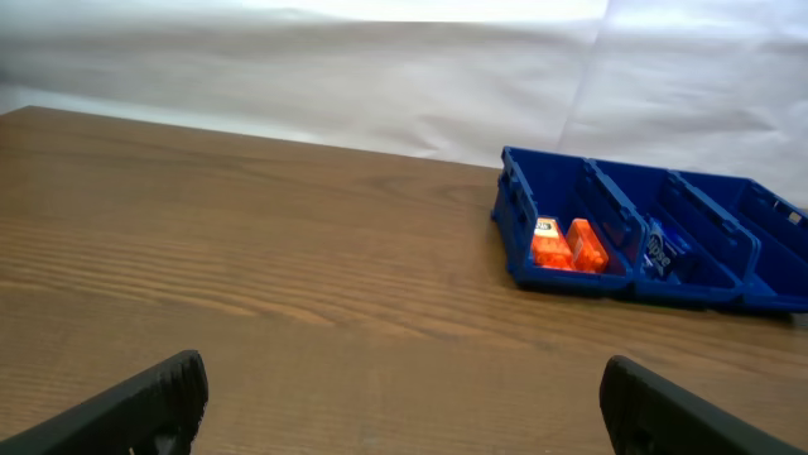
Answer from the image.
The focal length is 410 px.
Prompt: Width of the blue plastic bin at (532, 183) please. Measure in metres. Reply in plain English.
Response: I'd estimate 0.151 m.

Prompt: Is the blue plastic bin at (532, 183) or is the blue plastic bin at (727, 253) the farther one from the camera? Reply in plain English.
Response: I think the blue plastic bin at (532, 183).

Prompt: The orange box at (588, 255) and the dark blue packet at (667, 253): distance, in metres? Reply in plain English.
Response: Roughly 0.107 m.

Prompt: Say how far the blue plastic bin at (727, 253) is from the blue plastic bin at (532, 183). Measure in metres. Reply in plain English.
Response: Best guess: 0.191 m.

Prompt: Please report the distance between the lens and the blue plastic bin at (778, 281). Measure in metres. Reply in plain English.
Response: About 0.412 m.

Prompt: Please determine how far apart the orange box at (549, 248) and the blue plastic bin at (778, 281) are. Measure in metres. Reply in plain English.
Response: Best guess: 0.245 m.

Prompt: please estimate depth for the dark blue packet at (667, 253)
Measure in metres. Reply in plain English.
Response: Looks like 0.410 m.

